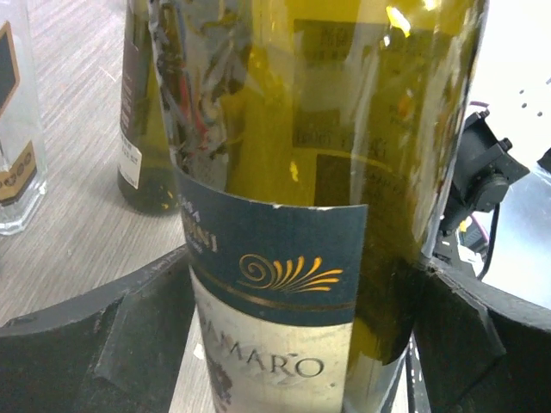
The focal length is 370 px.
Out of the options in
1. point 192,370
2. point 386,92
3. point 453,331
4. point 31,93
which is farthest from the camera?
point 192,370

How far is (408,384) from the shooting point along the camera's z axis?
1.099 feet

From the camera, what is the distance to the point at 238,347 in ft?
0.305

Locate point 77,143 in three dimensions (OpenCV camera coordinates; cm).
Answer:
(-19.2, -6.2, 37.9)

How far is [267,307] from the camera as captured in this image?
0.083 meters

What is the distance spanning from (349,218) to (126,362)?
6.5 centimetres

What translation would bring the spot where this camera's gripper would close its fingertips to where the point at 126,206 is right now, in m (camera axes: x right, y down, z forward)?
(-0.147, -0.018, 0.204)

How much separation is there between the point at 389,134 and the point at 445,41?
19mm

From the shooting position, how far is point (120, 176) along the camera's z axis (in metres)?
0.339

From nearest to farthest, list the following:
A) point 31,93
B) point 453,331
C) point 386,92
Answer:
1. point 386,92
2. point 453,331
3. point 31,93

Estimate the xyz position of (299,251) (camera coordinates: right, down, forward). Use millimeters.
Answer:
(5, 9, 75)

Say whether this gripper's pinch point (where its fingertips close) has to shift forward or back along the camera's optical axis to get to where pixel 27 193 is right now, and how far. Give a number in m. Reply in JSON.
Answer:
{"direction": "forward", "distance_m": 0.143}

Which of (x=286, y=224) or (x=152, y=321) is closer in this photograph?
(x=286, y=224)

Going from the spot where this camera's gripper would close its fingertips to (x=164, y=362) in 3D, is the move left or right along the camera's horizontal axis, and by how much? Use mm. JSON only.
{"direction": "left", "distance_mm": 44}

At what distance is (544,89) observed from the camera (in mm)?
333

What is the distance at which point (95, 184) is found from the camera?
14.05 inches

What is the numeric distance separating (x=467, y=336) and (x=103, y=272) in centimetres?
29.0

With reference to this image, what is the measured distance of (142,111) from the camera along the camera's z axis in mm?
268

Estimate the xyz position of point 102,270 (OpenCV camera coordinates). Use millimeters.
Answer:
(-138, 52, 310)

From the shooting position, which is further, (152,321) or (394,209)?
(152,321)

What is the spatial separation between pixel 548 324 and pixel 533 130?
1.160 ft

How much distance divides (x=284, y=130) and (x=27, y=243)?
0.309 m

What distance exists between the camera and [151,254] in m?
0.332

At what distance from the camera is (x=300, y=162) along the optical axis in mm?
70

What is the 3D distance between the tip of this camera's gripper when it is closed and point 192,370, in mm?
187

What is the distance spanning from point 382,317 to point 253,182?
0.048 metres
